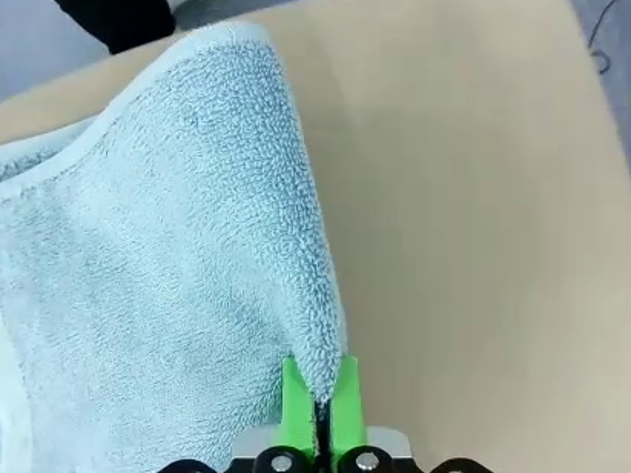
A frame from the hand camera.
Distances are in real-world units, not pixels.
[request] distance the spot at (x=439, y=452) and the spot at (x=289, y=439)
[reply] Looks like 10.4 cm.
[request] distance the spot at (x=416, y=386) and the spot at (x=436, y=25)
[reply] Looks like 14.1 cm.
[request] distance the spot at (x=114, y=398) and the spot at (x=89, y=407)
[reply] Looks like 1.2 cm.
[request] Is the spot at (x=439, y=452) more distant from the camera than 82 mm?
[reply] yes
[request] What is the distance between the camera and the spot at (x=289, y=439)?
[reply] 11.4 cm or so.
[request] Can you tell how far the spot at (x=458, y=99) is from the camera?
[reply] Depth: 20.6 cm.
